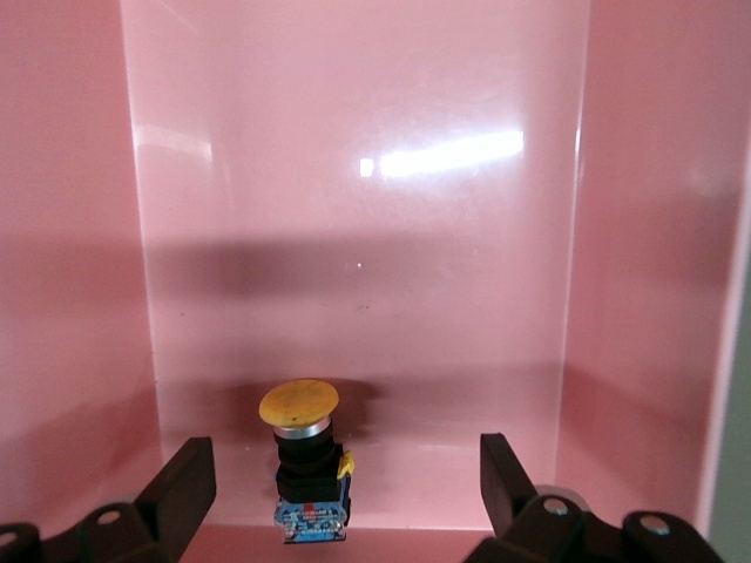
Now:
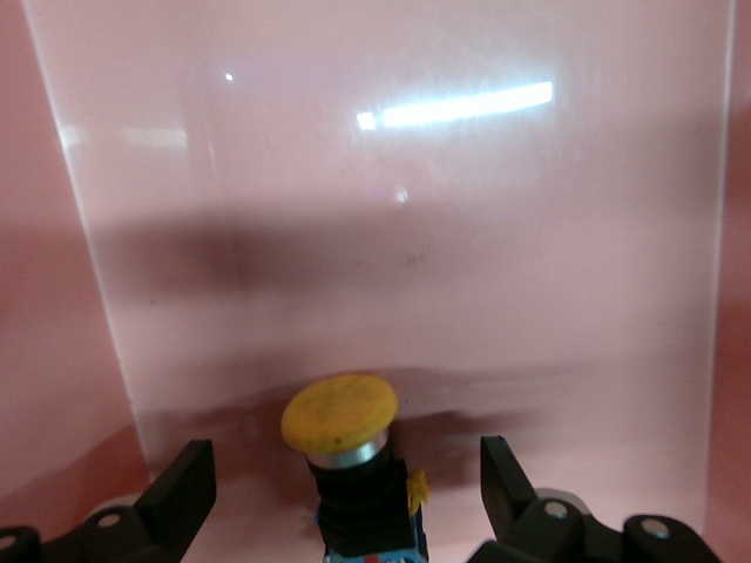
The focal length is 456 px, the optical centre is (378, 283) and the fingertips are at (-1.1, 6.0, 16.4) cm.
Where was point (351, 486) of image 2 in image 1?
[300, 452]
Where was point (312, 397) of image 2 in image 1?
[282, 391]
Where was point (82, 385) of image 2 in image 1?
[127, 359]
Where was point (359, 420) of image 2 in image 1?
[310, 408]
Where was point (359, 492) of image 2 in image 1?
[305, 457]
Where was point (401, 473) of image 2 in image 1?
[337, 451]
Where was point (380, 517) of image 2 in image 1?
[317, 477]
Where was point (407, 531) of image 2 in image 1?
[335, 490]
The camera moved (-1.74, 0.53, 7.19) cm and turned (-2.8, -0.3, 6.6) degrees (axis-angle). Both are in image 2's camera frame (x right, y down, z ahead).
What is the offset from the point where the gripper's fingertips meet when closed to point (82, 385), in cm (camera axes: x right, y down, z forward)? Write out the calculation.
In image 1: (127, 359)
Lens distortion: small
With the camera's turn undone = (127, 359) rotated by (2.8, 0.3, -6.6) degrees = (141, 364)
Disparity in x = 141 − 82 = 59 px
Pixels from centre = 141 − 378 = -237 px
Depth = (focal length × move right − pixels from centre × move ahead) ÷ disparity = (456 × (-1.74) − (-237) × 7.19) ÷ 59 = (-793.44 − (-1704.03)) ÷ 59 = 910.59 ÷ 59 = 15.4 cm
Right of the camera = (x − centre x) × depth ÷ focal length = (82 − 378) × 15.4 ÷ 456 = -10.0 cm
Down from the camera = (y − centre y) × depth ÷ focal length = (385 − 283) × 15.4 ÷ 456 = 3.4 cm
From the fingertips = (right, down, depth) − fingertips = (-10.0, 3.4, 15.4) − (-1.1, 6.0, 16.4) = (-8.9, -2.6, -1.0) cm
Between the fingers? no
